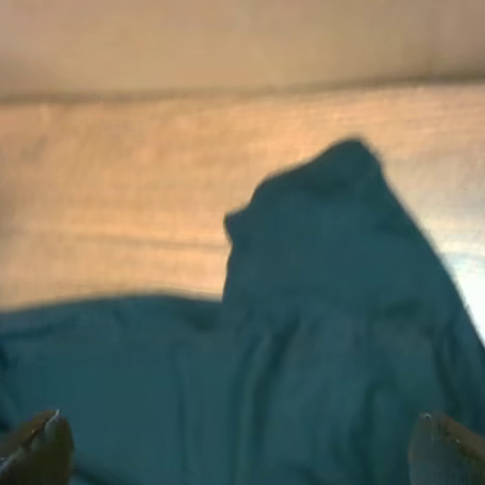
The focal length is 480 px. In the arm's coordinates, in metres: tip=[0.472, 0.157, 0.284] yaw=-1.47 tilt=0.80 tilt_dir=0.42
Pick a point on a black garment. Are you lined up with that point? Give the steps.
Black garment: pixel (241, 402)
Going straight down, the gripper lands at: (359, 425)
Offset right in the image ≈ -0.094 m
Offset up in the image ≈ 0.017 m
Image right, in the arm's axes = (cos(yaw), sin(yaw)) = (cos(-1.47), sin(-1.47)) = (0.101, -0.995)
Image up, in the arm's axes = (-sin(yaw), cos(yaw)) = (0.995, 0.101)
Move = offset right × image right + offset up × image up = -0.094 × (0.101, -0.995) + 0.017 × (0.995, 0.101) = (0.007, 0.095) m
New position = tip + move = (0.472, 0.157) + (0.007, 0.095) = (0.479, 0.252) m
Distance to move = √(0.007² + 0.095²) = 0.095 m
Lined up (within 0.02 m)? 0.095 ≥ 0.02, so no
